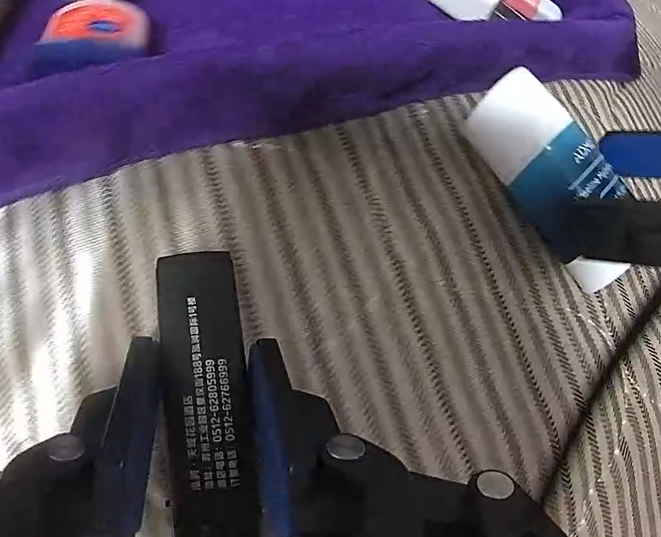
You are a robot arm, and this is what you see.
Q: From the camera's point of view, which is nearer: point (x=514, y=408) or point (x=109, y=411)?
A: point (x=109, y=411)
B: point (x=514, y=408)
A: A
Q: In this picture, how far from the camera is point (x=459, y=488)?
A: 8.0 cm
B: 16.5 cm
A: A
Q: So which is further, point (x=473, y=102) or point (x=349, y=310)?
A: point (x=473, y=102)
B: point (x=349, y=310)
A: A
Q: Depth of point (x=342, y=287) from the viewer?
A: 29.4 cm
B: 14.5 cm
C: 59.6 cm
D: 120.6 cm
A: B
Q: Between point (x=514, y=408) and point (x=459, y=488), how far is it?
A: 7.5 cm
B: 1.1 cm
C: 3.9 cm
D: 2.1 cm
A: A
